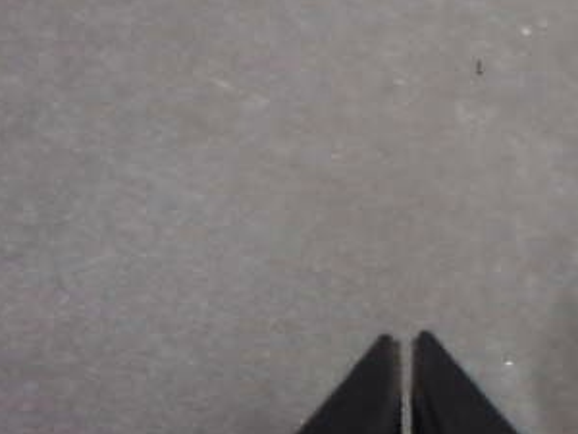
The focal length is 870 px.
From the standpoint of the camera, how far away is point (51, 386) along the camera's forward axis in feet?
0.790

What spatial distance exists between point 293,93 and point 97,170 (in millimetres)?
108

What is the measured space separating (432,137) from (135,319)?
184 millimetres

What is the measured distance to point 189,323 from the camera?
27.1 centimetres

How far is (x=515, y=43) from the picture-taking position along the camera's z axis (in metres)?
0.511

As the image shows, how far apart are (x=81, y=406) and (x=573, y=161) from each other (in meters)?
0.285

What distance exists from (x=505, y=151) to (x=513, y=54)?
0.109m

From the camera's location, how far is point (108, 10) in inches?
14.65

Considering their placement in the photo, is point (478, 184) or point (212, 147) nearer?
point (212, 147)

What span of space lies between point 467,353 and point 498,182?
11.3 centimetres

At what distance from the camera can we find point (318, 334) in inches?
11.27

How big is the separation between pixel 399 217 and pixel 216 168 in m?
0.075

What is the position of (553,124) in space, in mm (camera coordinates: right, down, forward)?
(142, -49, 455)

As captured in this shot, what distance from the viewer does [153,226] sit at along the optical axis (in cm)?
29.4

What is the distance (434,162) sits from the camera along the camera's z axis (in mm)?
383

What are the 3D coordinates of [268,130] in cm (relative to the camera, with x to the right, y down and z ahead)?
(-0.8, -3.5, 35.4)

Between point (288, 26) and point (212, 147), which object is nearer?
point (212, 147)

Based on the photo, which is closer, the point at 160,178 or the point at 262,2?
the point at 160,178

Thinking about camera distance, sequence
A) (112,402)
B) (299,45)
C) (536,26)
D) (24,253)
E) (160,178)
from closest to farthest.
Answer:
(112,402) → (24,253) → (160,178) → (299,45) → (536,26)

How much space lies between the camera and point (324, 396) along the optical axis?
0.886ft

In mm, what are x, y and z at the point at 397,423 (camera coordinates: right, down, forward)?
(13, 24, 104)

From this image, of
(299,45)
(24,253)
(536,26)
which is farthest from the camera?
(536,26)

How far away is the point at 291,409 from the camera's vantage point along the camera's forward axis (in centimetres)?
26.2
